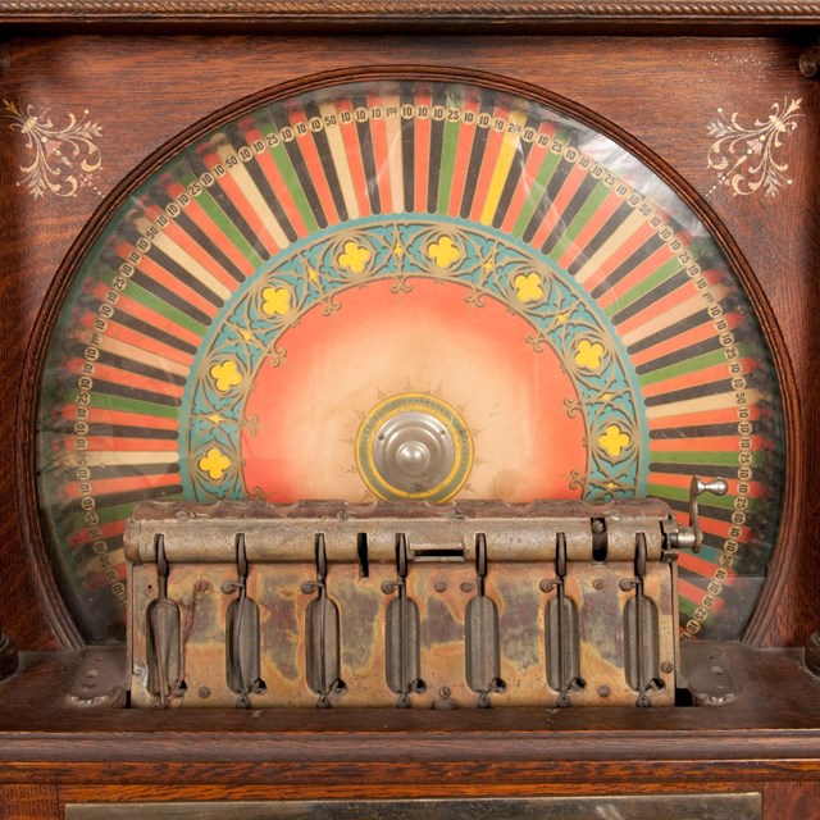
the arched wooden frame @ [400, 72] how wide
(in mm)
about 474 mm
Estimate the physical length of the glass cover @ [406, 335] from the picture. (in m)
about 0.470 m
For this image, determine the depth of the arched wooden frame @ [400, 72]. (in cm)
about 98.4 cm
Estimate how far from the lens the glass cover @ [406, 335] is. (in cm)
about 101.7 cm
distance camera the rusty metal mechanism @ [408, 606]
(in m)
about 0.932 m
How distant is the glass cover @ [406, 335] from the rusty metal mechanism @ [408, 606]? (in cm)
about 19.0 cm
